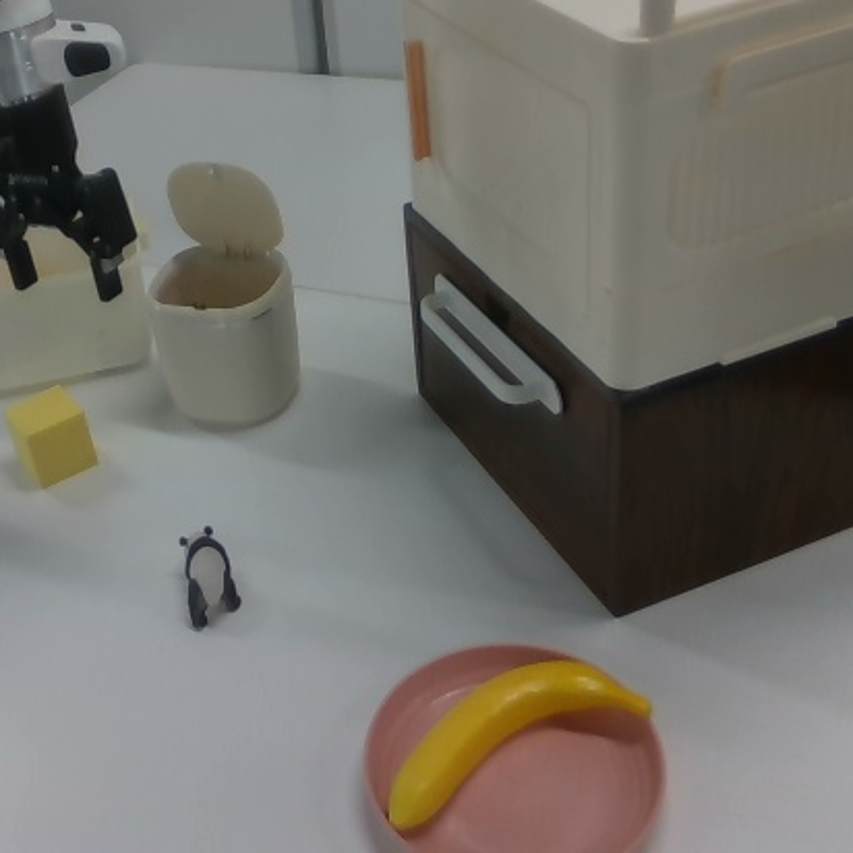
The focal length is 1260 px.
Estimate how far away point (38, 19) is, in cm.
88.1
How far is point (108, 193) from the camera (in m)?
0.93
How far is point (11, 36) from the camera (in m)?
0.87
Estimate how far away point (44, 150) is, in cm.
91.7
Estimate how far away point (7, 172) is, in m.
0.92
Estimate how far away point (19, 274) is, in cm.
101.8
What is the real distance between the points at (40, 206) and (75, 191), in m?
0.03
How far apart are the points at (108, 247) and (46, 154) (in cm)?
8.1
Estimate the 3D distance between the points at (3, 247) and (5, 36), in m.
0.19
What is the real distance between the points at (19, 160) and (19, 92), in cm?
5.2
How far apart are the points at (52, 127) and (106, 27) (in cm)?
8.2
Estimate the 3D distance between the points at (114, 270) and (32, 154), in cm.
10.9
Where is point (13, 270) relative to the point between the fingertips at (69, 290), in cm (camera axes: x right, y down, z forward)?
-4.6, -1.7, 0.8
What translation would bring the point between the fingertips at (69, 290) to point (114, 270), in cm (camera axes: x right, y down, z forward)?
4.2, -1.4, -4.2
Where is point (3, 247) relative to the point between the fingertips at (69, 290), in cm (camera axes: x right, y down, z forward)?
-5.3, -3.5, -0.1
